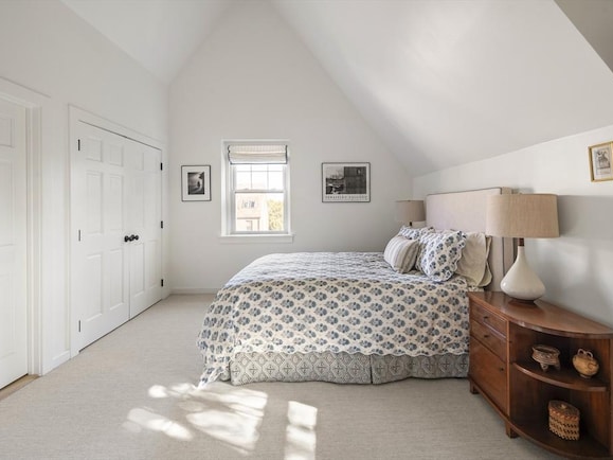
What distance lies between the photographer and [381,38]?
8.35 feet

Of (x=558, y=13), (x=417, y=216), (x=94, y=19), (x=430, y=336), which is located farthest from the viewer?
(x=417, y=216)

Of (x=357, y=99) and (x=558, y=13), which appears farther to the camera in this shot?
(x=357, y=99)

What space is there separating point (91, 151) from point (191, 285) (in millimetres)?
2232

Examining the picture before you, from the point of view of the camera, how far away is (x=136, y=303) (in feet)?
12.3

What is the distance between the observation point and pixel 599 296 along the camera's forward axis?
158 cm

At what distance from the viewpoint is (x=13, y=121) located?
89.5 inches

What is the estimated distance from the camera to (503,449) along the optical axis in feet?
5.17

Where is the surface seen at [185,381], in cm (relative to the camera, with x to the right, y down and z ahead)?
(-84, 105, 229)

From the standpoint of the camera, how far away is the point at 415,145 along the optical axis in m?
3.69

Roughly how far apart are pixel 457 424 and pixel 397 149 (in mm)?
3319

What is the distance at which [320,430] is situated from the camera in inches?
68.8

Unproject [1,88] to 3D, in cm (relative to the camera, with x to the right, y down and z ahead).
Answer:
(-194, -90, 212)

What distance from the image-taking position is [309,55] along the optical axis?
14.8 feet

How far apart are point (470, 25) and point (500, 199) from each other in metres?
0.96

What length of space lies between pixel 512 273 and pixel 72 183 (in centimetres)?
329

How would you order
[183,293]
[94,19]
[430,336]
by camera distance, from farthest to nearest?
[183,293] > [94,19] > [430,336]

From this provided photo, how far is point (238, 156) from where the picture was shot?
4.68 metres

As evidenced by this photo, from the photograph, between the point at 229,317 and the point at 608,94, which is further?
the point at 229,317

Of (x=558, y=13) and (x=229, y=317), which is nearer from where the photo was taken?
(x=558, y=13)

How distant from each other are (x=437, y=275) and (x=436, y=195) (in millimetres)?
1478

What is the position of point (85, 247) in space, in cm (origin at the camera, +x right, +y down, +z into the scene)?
(-194, 15, 291)

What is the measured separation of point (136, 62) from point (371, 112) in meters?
2.78
